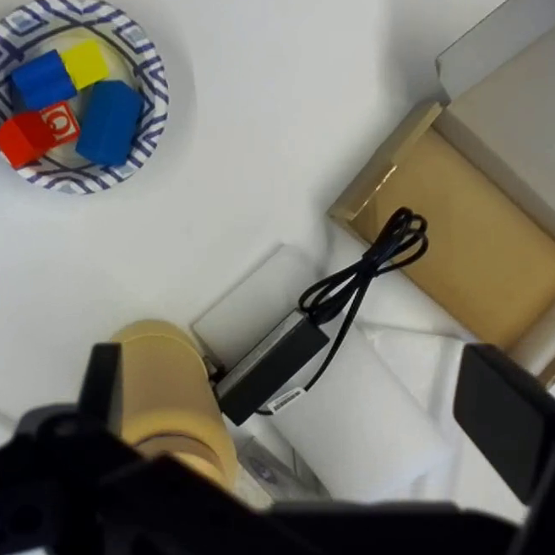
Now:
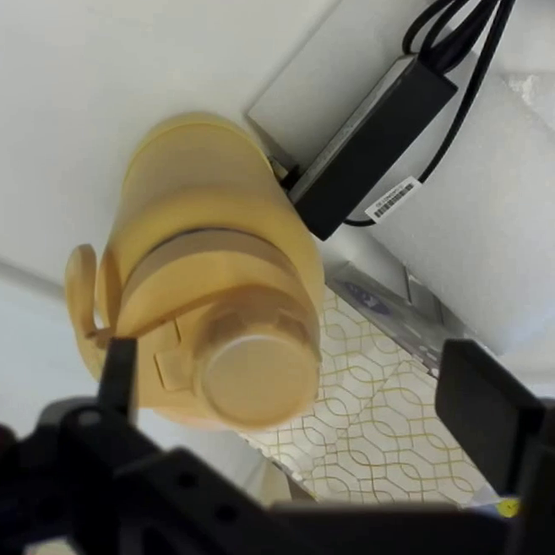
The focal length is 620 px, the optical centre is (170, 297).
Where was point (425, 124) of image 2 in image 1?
[308, 359]
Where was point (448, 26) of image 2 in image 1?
[328, 295]
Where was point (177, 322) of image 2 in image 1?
hidden
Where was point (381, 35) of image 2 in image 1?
[286, 291]
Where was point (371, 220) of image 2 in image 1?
[270, 412]
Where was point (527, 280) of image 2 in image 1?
[372, 467]
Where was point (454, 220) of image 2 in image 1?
[326, 419]
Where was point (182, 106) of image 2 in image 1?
[148, 315]
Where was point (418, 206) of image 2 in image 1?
[302, 405]
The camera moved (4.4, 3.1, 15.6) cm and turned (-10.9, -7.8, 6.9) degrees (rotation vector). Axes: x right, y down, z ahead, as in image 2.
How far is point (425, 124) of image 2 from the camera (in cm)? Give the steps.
Match in image 1: (308, 359)
Lens distortion: small
With the camera's turn undone = (308, 359) rotated by (10.9, 7.8, -6.9) degrees = (400, 218)
Parallax in y = 218 − 124 = 94 px
Pixels from centre = 218 − 297 = -79 px
Depth = (focal length × move down − pixels from centre × move ahead) / parallax = (620 × 3.1 − (-79) × 15.6) / 94 = (1922 − (-1232.4)) / 94 = 3154.4 / 94 = 33.6 cm
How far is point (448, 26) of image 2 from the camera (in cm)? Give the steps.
Match in image 1: (328, 295)
Lens distortion: small
With the camera's turn undone = (328, 295) rotated by (10.9, 7.8, -6.9) degrees = (418, 147)
Parallax in y = 147 − 26 = 121 px
Pixels from centre = 147 − 297 = -150 px
Depth = (focal length × move down − pixels from centre × move ahead) / parallax = (620 × 3.1 − (-150) × 15.6) / 121 = (1922 − (-2340)) / 121 = 4262 / 121 = 35.2 cm
